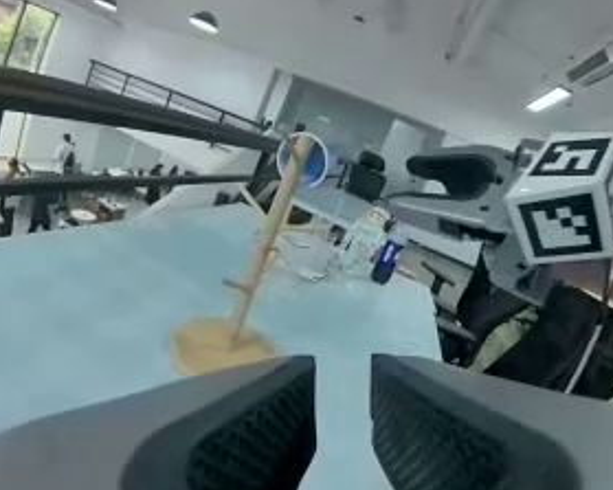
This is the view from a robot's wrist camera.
From the camera's viewpoint, the farther of pixel 277,319 and pixel 392,401 is pixel 277,319.
Looking at pixel 491,84 and pixel 596,209, the camera sits closer to pixel 596,209.
Measured from the camera, the farther of pixel 515,42 and pixel 598,25 is pixel 515,42.
